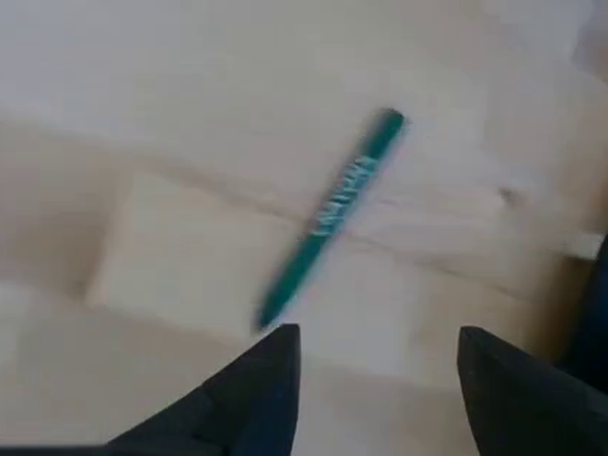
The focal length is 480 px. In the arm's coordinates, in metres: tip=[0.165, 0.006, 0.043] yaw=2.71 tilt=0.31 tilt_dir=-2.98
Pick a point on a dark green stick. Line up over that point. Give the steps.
Dark green stick: at (331, 219)
Where the gripper would land: (324, 281)
Error right in the picture ≈ 0.002 m
Error up in the picture ≈ 0.022 m
Picture right, in the arm's axes = (cos(yaw), sin(yaw)) = (cos(2.71), sin(2.71)) = (-0.908, 0.418)
Picture up, in the arm's axes = (-sin(yaw), cos(yaw)) = (-0.418, -0.908)
Move = error right × picture right + error up × picture up = 0.002 × (-0.908, 0.418) + 0.022 × (-0.418, -0.908) = (-0.011, -0.019) m
Goal = tip + move = (0.165, 0.006) + (-0.011, -0.019) = (0.154, -0.013) m
Length of the move = √((-0.011)² + (-0.019)²) = 0.022 m
Already lined up (within 0.02 m)? 0.022 ≥ 0.02, so no
